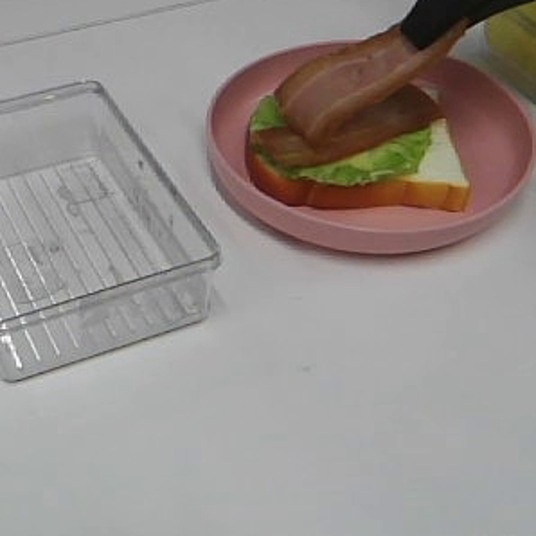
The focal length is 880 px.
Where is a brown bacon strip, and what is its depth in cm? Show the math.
Location: (358, 76)
Opposite edges: (356, 44), (391, 92)
Size in the image = √((391 - 356)² + (92 - 44)²) = 59 px
Physical size ≈ 3.6 cm
Depth = focal length · physical size / size in the image = 880 · 3.6 / 59 = 53.7 cm
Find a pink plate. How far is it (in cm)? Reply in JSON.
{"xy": [493, 135], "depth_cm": 58.8}
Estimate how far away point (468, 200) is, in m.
0.55
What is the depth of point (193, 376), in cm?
47.4
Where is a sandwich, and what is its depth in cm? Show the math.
Location: (391, 157)
Opposite edges: (247, 143), (454, 148)
Size in the image = √((454 - 247)² + (148 - 143)²) = 207 px
Physical size ≈ 13.1 cm
Depth = focal length · physical size / size in the image = 880 · 13.1 / 207 = 55.7 cm
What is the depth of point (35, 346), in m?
0.46
